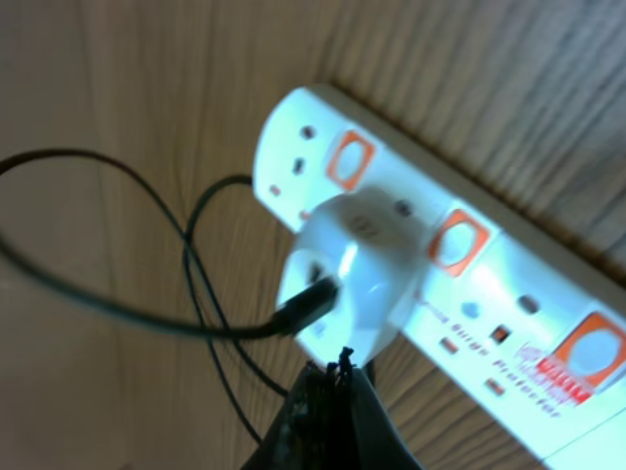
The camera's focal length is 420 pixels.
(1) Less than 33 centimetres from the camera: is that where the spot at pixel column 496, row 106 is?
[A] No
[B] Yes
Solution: [B] Yes
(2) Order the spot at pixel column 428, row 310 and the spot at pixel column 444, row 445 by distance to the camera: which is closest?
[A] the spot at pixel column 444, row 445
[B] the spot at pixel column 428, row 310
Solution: [B] the spot at pixel column 428, row 310
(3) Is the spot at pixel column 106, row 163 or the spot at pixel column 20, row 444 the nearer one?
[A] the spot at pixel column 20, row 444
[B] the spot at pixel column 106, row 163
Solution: [B] the spot at pixel column 106, row 163
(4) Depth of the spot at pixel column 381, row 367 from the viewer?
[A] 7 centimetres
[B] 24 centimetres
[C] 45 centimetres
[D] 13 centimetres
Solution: [B] 24 centimetres
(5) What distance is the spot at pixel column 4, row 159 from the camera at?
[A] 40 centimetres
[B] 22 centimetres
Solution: [A] 40 centimetres
